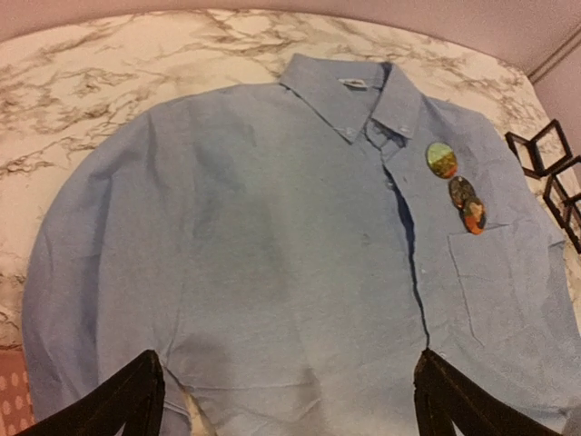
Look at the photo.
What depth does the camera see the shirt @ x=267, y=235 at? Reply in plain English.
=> Approximately 237 mm.
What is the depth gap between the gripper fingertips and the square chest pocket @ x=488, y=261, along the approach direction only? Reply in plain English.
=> About 183 mm.
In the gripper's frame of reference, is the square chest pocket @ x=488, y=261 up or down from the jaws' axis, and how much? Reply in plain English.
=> In gripper coordinates, the vertical correction needed to align with the square chest pocket @ x=488, y=261 is 85 mm down.
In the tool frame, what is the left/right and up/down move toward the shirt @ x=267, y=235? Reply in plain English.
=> To line the gripper up with the shirt @ x=267, y=235 in its own frame, it should move 17 mm left and 28 mm down.
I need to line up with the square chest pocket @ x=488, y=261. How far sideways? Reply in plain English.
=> 224 mm right or so.
